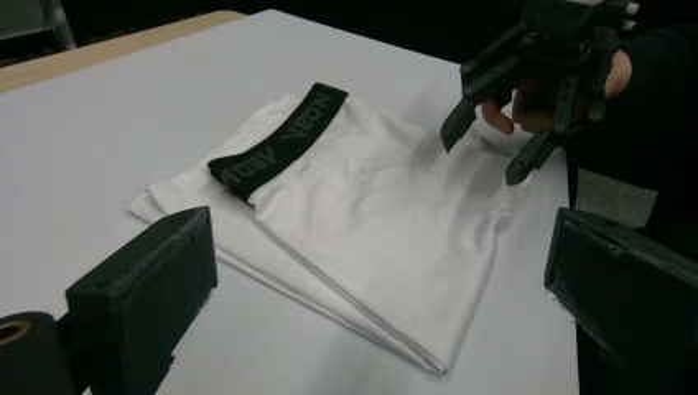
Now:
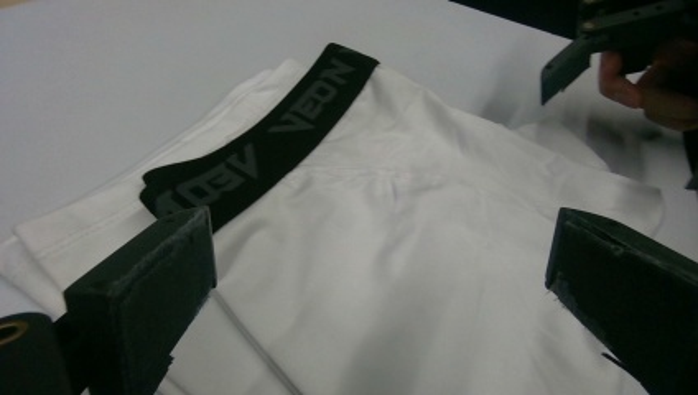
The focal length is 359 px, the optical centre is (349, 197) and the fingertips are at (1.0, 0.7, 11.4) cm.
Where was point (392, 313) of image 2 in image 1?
[361, 232]
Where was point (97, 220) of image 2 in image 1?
[184, 187]
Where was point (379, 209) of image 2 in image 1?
[351, 180]
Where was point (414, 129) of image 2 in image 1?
[373, 134]
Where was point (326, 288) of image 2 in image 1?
[322, 219]
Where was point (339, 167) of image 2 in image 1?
[326, 157]
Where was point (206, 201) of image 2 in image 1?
[248, 174]
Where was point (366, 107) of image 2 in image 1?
[341, 122]
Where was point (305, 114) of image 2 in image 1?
[302, 127]
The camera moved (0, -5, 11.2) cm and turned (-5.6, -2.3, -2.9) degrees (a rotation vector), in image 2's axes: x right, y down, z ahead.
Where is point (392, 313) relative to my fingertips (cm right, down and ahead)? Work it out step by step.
In image 1: (361, 232)
Lens distortion: small
Without the rotation = (361, 232) rotated by (5.6, 2.3, 2.9) degrees = (374, 198)
Shift in y = 198 - 313 = -115 px
Pixels from centre = 198 - 197 = 1 px
Depth = (focal length × move down - pixels from centre × move ahead) / shift = (359 × (-5) - 1 × 11.2) / (-115) = (-1795 - 11.2) / (-115) = -1806.2 / (-115) = 15.7 cm
Right of the camera = (x - centre x) × depth / focal length = (392 - 349) × 15.7 / 359 = 1.9 cm
Down from the camera = (y - centre y) × depth / focal length = (313 - 197) × 15.7 / 359 = 5.1 cm
From the fingertips = (right, down, depth) - fingertips = (1.9, 5.1, 15.7) - (1.0, 0.7, 11.4) = (0.9, 4.4, 4.3) cm
Between the fingers? no
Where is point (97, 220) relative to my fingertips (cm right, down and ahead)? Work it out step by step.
In image 1: (184, 187)
Lens distortion: small
Without the rotation = (184, 187) rotated by (5.6, 2.3, 2.9) degrees = (201, 144)
Shift in x = 201 - 97 = 104 px
Pixels from centre = 201 - 349 = -148 px
Depth = (focal length × move right - pixels from centre × move ahead) / shift = (359 × 0 - (-148) × 11.2) / 104 = (0 - (-1657.6)) / 104 = 1657.6 / 104 = 15.9 cm
Right of the camera ≈ -11.3 cm
Down from the camera ≈ 1.0 cm
From the fingertips = (right, down, depth) - fingertips = (-11.3, 1.0, 15.9) - (1.0, 0.7, 11.4) = (-12.3, 0.3, 4.5) cm
Between the fingers? no
